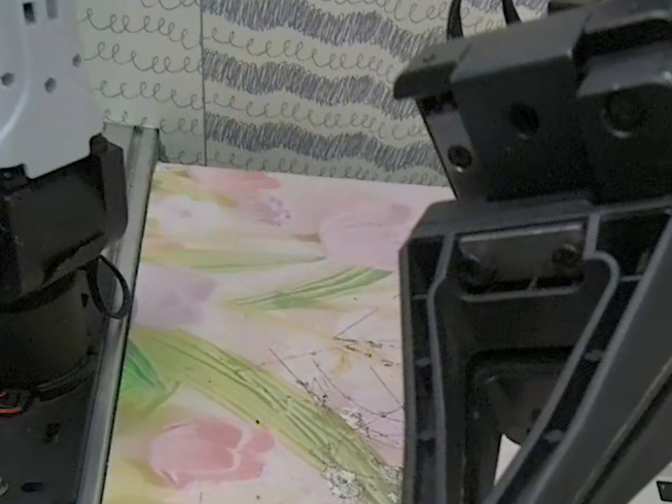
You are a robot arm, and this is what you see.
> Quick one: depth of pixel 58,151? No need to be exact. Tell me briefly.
The range from the camera to pixel 58,151 is 0.38m.
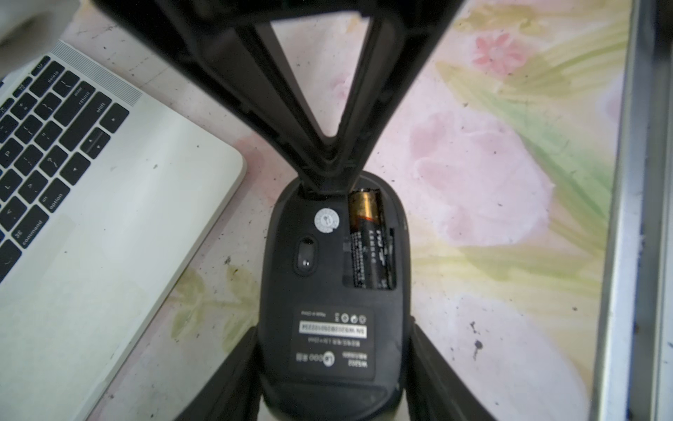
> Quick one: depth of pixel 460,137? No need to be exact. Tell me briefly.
The range from the camera to pixel 460,137 is 0.13m.
